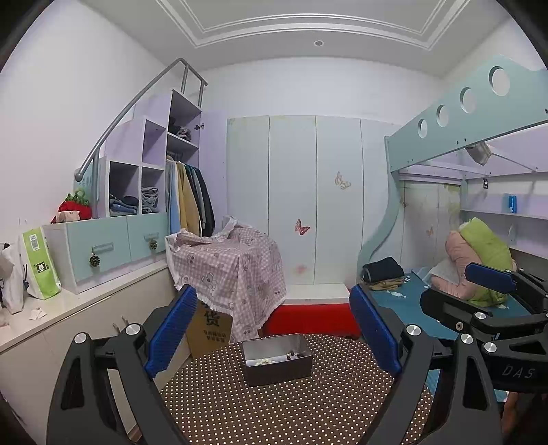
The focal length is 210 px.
Camera distance of the cardboard box at column 209, row 328? Answer in a sentence. Answer: Measured from the camera, the cardboard box at column 209, row 328 is 115.8 cm away.
depth of the tall white wardrobe at column 294, row 198
Answer in a sentence. Answer: The depth at the tall white wardrobe at column 294, row 198 is 174.3 cm.
Which is the more faraway one, the rail at column 130, row 107 or the red stool at column 311, row 318? Answer in a sentence. Answer: Between the red stool at column 311, row 318 and the rail at column 130, row 107, the one that lies farther from the camera is the red stool.
distance point column 211, row 330 and the cardboard box at column 209, row 328
Reply in plain English. Answer: Straight-line distance, point column 211, row 330 to the cardboard box at column 209, row 328: 2.0 cm.
Work out how far the pink checked cloth at column 229, row 263 is from the camera's viewpoint. Answer in a sentence. Answer: The range from the camera to the pink checked cloth at column 229, row 263 is 105.0 cm.
Between the small round table at column 294, row 403 and the rail at column 130, row 107, how far is it? Answer in a sentence. Answer: The straight-line distance between the rail at column 130, row 107 and the small round table at column 294, row 403 is 144.1 cm.
which of point column 211, row 330 and the small round table at column 294, row 403 does the camera see from farther away
Answer in a sentence. Answer: Of point column 211, row 330 and the small round table at column 294, row 403, the one sitting further away is point column 211, row 330.
Which one is more distant from the lens: point column 215, row 140 or point column 138, row 181? Answer in a sentence. Answer: Given point column 215, row 140 and point column 138, row 181, the farther one from the lens is point column 215, row 140.
